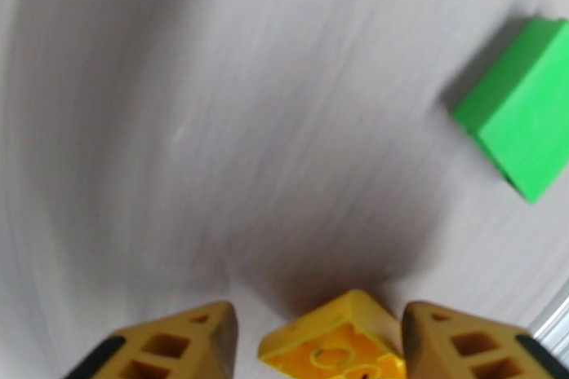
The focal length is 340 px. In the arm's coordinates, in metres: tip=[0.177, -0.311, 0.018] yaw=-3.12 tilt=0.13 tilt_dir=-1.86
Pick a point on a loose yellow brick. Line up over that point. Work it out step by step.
Loose yellow brick: pixel (337, 357)
Where the gripper would land: (320, 322)
Offset right in the image ≈ 0.005 m
Offset up in the image ≈ -0.011 m
Image right, in the arm's axes = (cos(yaw), sin(yaw)) = (cos(-3.12), sin(-3.12)) = (-1.000, -0.022)
Image up, in the arm's axes = (-sin(yaw), cos(yaw)) = (0.022, -1.000)
Move = offset right × image right + offset up × image up = 0.005 × (-1.000, -0.022) + (-0.011) × (0.022, -1.000) = (-0.005, 0.011) m
New position = tip + move = (0.177, -0.311) + (-0.005, 0.011) = (0.172, -0.300) m
Distance to move = √((-0.005)² + 0.011²) = 0.012 m
Lined up before the move (within 0.02 m)? 0.012 < 0.02, so yes
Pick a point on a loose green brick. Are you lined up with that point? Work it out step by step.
Loose green brick: pixel (533, 107)
Where the gripper would land: (320, 322)
Offset right in the image ≈ 0.047 m
Offset up in the image ≈ 0.064 m
Image right, in the arm's axes = (cos(yaw), sin(yaw)) = (cos(-3.12), sin(-3.12)) = (-1.000, -0.022)
Image up, in the arm's axes = (-sin(yaw), cos(yaw)) = (0.022, -1.000)
Move = offset right × image right + offset up × image up = 0.047 × (-1.000, -0.022) + 0.064 × (0.022, -1.000) = (-0.046, -0.065) m
New position = tip + move = (0.177, -0.311) + (-0.046, -0.065) = (0.131, -0.376) m
Distance to move = √((-0.046)² + (-0.065)²) = 0.080 m
Lined up (within 0.02 m)? 0.080 ≥ 0.02, so no
